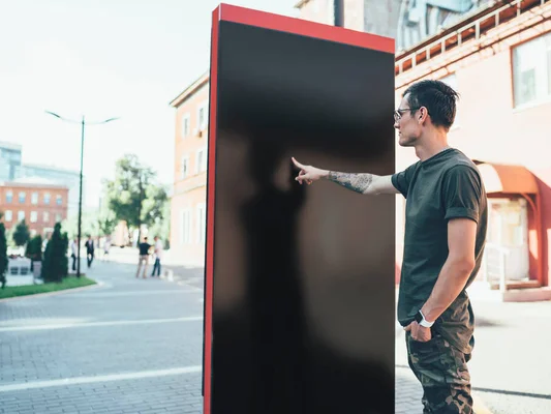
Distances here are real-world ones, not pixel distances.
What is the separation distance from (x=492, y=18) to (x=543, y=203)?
5623 millimetres

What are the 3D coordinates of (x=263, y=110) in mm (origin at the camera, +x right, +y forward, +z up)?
(-57, 2440, 446)

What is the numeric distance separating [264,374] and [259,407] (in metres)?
0.15

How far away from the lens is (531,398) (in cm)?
512

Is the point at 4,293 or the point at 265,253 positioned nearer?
the point at 265,253

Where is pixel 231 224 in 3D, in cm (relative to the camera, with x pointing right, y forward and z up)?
(-20, 236, -8)

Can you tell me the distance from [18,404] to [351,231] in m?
4.19

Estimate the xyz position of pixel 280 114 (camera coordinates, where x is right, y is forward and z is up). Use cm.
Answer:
(2, 250, 44)

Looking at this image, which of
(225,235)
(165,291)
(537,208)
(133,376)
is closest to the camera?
(225,235)

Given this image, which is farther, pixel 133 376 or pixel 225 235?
pixel 133 376

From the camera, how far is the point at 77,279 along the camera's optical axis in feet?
65.2

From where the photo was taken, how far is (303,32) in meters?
2.57

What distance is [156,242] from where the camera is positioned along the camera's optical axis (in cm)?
2212

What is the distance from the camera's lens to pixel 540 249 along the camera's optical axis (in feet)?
44.7

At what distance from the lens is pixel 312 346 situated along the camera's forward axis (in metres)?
2.57

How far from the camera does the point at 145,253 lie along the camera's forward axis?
21906mm

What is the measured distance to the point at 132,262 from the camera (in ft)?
121

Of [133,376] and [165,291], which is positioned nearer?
[133,376]

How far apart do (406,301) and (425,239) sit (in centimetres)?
31

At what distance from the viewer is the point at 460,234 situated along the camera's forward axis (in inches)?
86.7

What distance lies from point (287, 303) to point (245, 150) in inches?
29.4

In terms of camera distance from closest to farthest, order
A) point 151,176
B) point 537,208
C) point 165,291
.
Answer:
1. point 537,208
2. point 165,291
3. point 151,176

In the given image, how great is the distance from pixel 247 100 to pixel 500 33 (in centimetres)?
1475
